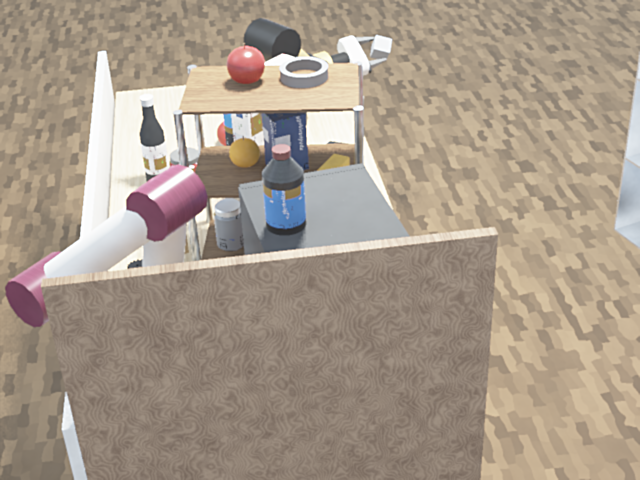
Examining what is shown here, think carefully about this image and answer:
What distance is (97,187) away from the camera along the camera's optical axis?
2277 mm

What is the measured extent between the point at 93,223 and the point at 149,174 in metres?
0.331

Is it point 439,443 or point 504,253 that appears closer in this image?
point 439,443

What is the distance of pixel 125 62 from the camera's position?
15.131 ft

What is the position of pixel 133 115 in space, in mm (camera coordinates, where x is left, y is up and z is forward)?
(516, 344, 2783)

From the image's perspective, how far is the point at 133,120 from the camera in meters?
2.758

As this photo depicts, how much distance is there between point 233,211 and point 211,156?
5.18 inches

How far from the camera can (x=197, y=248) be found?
2.100 meters

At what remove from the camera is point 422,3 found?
199.87 inches

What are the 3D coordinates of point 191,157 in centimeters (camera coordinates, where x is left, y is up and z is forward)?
(29.6, 19.0, 232.1)

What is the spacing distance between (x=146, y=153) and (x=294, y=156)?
0.485 metres

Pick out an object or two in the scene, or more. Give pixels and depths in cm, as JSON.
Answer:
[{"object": "bottle", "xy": [284, 193], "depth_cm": 166.2}, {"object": "cube", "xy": [380, 47], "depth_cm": 283.0}]

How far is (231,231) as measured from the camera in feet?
7.099

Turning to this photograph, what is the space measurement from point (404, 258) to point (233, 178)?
2.210ft

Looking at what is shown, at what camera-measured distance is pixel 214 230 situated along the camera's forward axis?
2.271 metres

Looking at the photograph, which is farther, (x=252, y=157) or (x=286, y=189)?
(x=252, y=157)

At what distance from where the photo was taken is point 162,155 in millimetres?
2408

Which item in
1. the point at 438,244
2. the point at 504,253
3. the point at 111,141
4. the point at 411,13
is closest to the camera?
the point at 438,244
